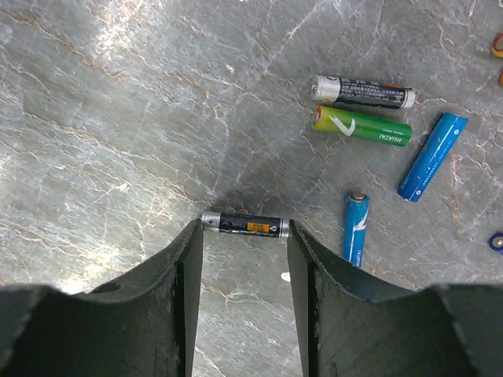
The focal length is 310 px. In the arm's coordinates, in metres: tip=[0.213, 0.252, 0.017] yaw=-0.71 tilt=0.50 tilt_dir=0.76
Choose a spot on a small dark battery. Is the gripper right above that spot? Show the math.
Small dark battery: at (215, 221)
Spot straight below the gripper: (245, 226)
Gap right in the picture ≈ -0.013 m
Gap up in the picture ≈ 0.005 m
Picture right, in the arm's axes = (cos(yaw), sin(yaw)) = (cos(-0.71), sin(-0.71)) = (0.758, -0.652)
Picture up, in the arm's axes = (-sin(yaw), cos(yaw)) = (0.652, 0.758)
Move = gap right × picture right + gap up × picture up = -0.013 × (0.758, -0.652) + 0.005 × (0.652, 0.758) = (-0.007, 0.012) m
New position = tip + move = (0.213, 0.252) + (-0.007, 0.012) = (0.206, 0.264) m
Length of the move = √((-0.007)² + 0.012²) = 0.014 m
Lined up (within 0.02 m)? 0.014 < 0.02, so yes
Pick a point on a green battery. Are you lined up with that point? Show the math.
Green battery: at (328, 119)
Spot straight below the gripper: (245, 226)
Gap right in the picture ≈ 0.036 m
Gap up in the picture ≈ 0.052 m
Picture right, in the arm's axes = (cos(yaw), sin(yaw)) = (cos(-0.71), sin(-0.71)) = (0.758, -0.652)
Picture up, in the arm's axes = (-sin(yaw), cos(yaw)) = (0.652, 0.758)
Move = gap right × picture right + gap up × picture up = 0.036 × (0.758, -0.652) + 0.052 × (0.652, 0.758) = (0.061, 0.016) m
New position = tip + move = (0.213, 0.252) + (0.061, 0.016) = (0.274, 0.268) m
Length of the move = √(0.061² + 0.016²) = 0.063 m
Lined up (within 0.02 m)? 0.063 ≥ 0.02, so no
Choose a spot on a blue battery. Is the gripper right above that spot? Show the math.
Blue battery: at (432, 155)
Spot straight below the gripper: (245, 226)
Gap right in the picture ≈ 0.086 m
Gap up in the picture ≈ 0.035 m
Picture right, in the arm's axes = (cos(yaw), sin(yaw)) = (cos(-0.71), sin(-0.71)) = (0.758, -0.652)
Picture up, in the arm's axes = (-sin(yaw), cos(yaw)) = (0.652, 0.758)
Move = gap right × picture right + gap up × picture up = 0.086 × (0.758, -0.652) + 0.035 × (0.652, 0.758) = (0.088, -0.030) m
New position = tip + move = (0.213, 0.252) + (0.088, -0.030) = (0.301, 0.222) m
Length of the move = √(0.088² + (-0.030)²) = 0.093 m
Lined up (within 0.02 m)? 0.093 ≥ 0.02, so no
